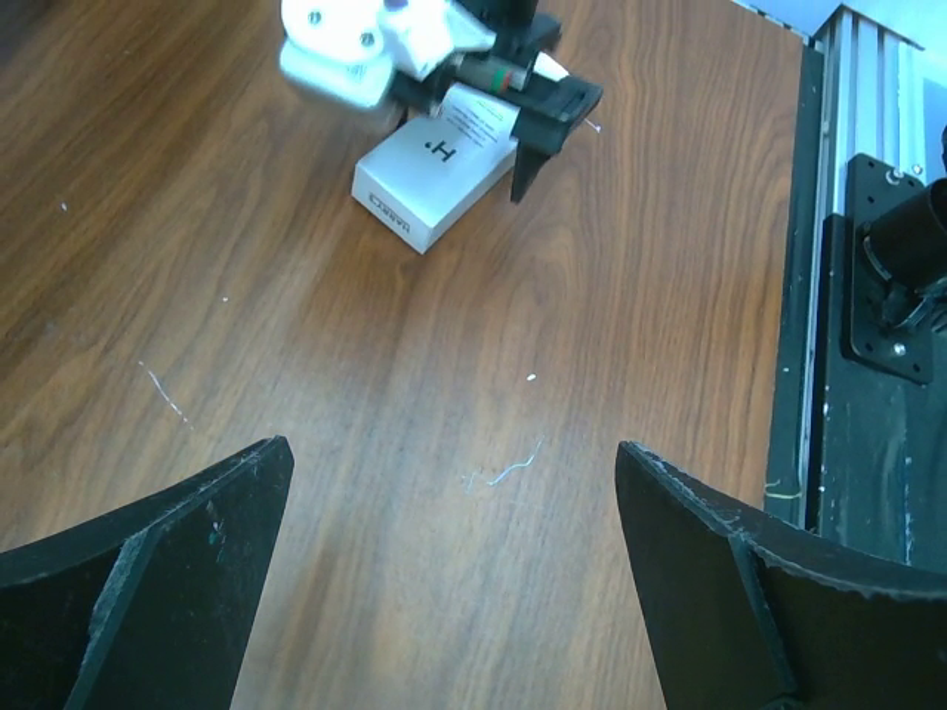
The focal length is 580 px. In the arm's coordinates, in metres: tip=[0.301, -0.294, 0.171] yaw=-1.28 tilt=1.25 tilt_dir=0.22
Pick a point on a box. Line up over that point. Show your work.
Box: at (435, 166)
Going straight down, the gripper lands at: (398, 528)
Gap right in the picture ≈ 0.008 m
Gap up in the picture ≈ 0.200 m
Picture right, in the arm's axes = (cos(yaw), sin(yaw)) = (cos(-1.28), sin(-1.28)) = (0.287, -0.958)
Picture up, in the arm's axes = (-sin(yaw), cos(yaw)) = (0.958, 0.287)
Move = gap right × picture right + gap up × picture up = 0.008 × (0.287, -0.958) + 0.200 × (0.958, 0.287) = (0.194, 0.050) m
Target = tip + move = (0.301, -0.294) + (0.194, 0.050) = (0.495, -0.244) m
Distance to move = √(0.194² + 0.050²) = 0.200 m
Lined up to begin with (within 0.02 m)? 0.200 ≥ 0.02, so no
